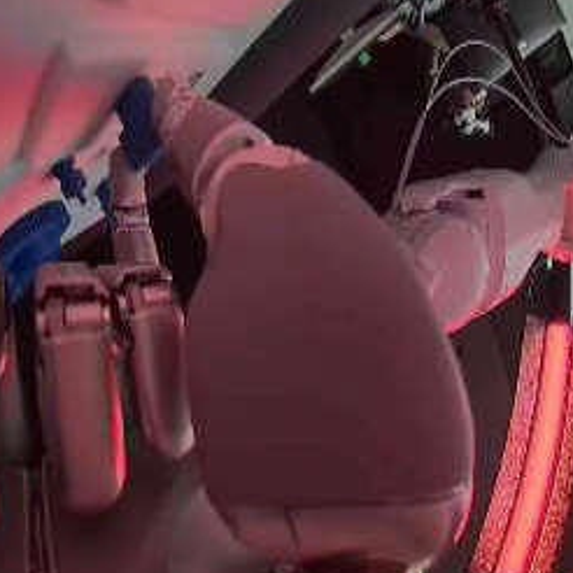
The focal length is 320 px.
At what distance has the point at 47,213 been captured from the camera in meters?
0.145

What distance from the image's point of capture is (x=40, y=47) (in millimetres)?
59

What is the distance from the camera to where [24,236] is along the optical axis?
0.433 ft

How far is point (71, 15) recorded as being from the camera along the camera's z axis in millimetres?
59
